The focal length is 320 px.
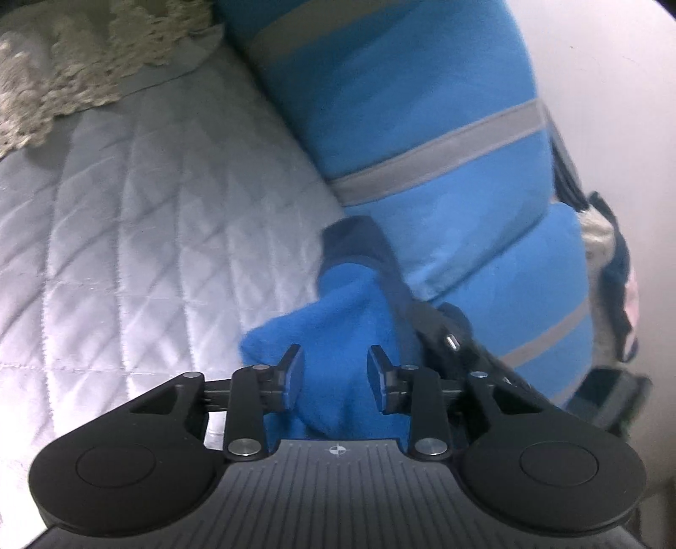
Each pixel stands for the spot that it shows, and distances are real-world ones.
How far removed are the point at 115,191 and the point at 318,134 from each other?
23.8 cm

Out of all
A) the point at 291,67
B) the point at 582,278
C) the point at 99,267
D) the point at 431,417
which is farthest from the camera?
the point at 582,278

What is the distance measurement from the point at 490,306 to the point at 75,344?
19.38 inches

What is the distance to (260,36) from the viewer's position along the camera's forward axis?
0.835ft

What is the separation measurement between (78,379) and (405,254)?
1.192 ft

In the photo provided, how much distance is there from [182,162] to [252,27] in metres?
0.186

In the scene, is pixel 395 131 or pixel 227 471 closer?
pixel 227 471

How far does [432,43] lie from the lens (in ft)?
0.816

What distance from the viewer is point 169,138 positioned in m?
0.197

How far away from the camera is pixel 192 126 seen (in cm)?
22.0

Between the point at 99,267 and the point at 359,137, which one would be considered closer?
the point at 99,267

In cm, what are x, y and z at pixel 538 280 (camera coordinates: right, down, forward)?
(31.2, -0.2, 42.4)

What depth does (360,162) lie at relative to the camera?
342mm

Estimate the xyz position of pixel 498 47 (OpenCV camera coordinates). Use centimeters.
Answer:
(18.2, -26.8, 25.1)

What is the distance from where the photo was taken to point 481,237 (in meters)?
0.386

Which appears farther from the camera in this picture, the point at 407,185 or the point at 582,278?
the point at 582,278

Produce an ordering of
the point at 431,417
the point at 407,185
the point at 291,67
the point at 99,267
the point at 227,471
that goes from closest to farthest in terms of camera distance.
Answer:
the point at 227,471 < the point at 431,417 < the point at 99,267 < the point at 291,67 < the point at 407,185

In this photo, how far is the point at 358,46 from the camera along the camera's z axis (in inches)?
10.00

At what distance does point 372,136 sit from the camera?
0.319 meters

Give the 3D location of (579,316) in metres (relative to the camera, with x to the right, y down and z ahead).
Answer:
(0.437, 0.063, 0.452)

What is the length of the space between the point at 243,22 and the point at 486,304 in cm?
49.6

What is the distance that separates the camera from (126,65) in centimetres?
15.7

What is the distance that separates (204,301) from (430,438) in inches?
6.81
